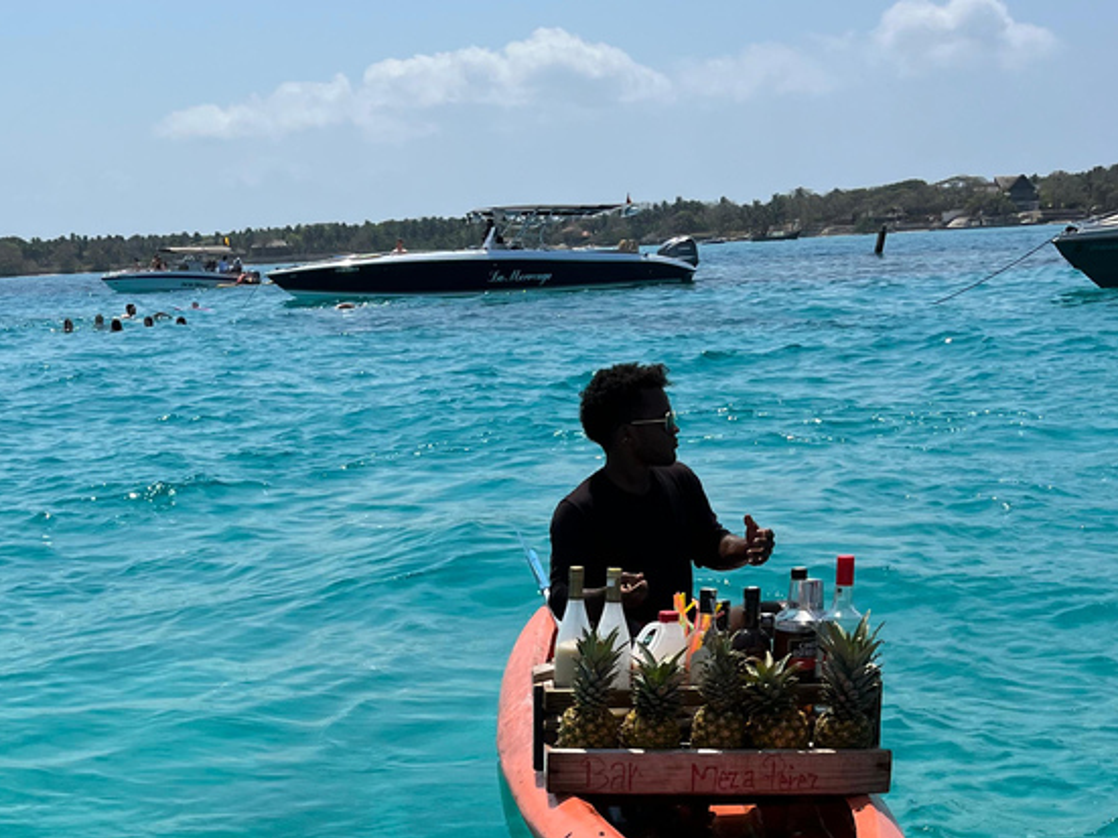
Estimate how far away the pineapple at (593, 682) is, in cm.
456.6
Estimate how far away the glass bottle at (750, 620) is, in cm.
474.6
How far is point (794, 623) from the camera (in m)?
4.73
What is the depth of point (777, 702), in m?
4.45
